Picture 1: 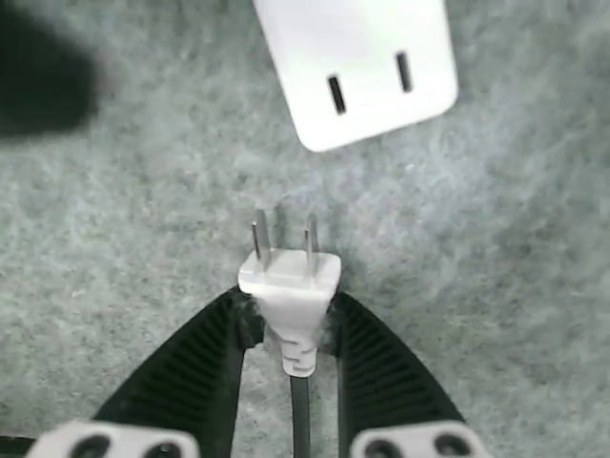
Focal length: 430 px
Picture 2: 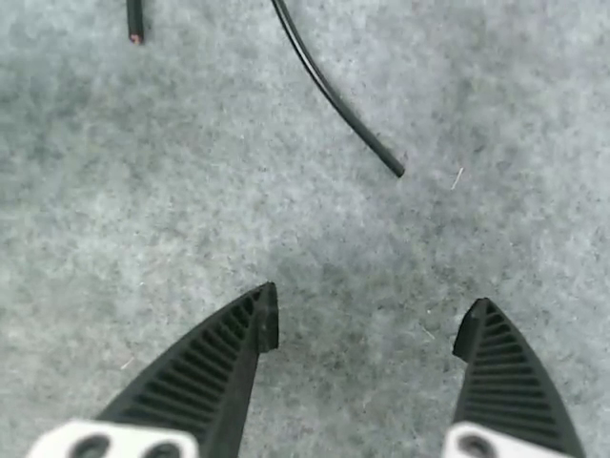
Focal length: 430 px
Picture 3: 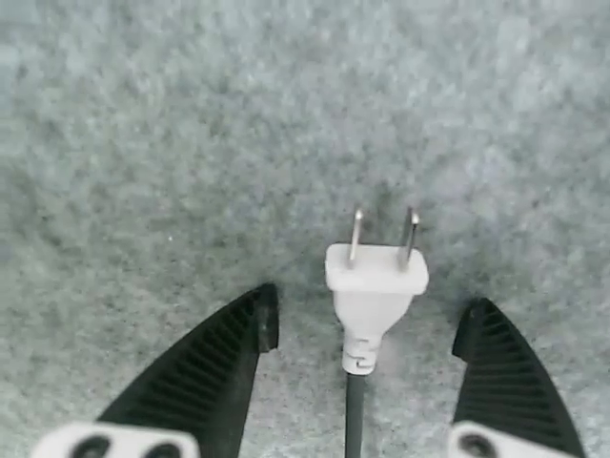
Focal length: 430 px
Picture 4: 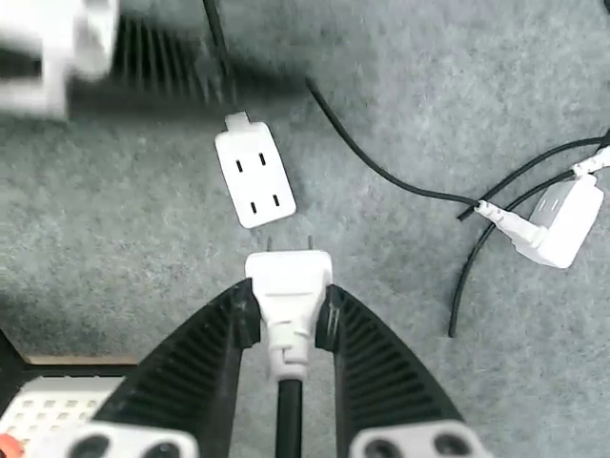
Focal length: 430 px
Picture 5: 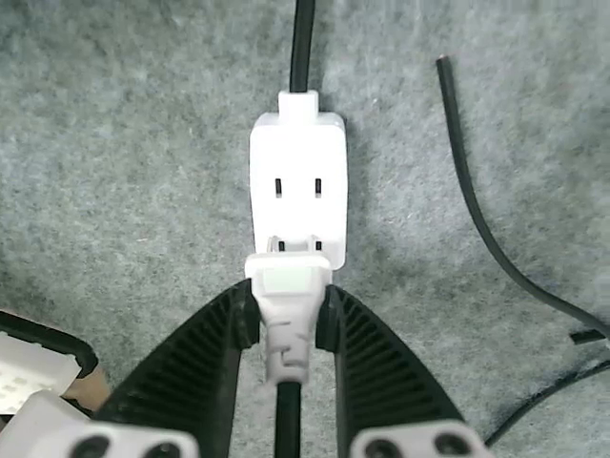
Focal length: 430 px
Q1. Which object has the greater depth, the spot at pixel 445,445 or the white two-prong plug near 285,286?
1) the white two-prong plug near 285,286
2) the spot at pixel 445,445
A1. 1)

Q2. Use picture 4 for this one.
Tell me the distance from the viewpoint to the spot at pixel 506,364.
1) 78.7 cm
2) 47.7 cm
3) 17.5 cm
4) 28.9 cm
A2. 4)

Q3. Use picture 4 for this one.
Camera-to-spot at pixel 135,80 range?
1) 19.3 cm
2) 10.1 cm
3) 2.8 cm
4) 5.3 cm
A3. 2)

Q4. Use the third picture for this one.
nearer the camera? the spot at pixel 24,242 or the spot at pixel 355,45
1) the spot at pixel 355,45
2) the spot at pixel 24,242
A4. 1)

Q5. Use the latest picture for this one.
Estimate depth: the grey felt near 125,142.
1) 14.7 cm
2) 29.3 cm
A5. 1)

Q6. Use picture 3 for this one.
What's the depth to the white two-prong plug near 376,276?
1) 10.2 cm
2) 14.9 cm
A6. 1)

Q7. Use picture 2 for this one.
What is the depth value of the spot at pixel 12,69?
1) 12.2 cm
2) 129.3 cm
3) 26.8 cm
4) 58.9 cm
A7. 1)

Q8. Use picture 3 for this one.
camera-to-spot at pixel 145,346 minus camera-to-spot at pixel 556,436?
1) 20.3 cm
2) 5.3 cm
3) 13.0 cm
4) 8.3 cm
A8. 2)

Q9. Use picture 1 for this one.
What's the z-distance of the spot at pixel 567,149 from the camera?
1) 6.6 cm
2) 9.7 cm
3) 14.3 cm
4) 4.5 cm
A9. 2)

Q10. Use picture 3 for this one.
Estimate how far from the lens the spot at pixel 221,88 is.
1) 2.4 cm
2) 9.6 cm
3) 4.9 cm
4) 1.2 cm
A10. 2)

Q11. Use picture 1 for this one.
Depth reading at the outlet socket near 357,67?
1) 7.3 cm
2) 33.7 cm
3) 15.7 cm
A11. 1)

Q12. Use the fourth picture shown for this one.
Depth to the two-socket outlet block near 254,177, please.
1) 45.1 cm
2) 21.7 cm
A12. 2)

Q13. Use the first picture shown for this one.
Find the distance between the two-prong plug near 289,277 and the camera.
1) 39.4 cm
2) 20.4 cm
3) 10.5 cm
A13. 3)

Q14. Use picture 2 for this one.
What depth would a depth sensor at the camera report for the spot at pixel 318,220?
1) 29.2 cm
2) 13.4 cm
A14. 2)

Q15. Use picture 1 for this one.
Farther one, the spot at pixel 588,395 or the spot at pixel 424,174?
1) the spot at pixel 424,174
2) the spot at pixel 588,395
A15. 2)

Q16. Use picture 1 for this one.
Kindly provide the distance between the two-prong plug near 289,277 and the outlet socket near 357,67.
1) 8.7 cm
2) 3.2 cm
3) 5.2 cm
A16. 3)

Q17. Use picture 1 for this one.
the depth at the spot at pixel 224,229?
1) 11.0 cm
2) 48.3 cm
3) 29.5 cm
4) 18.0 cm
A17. 1)

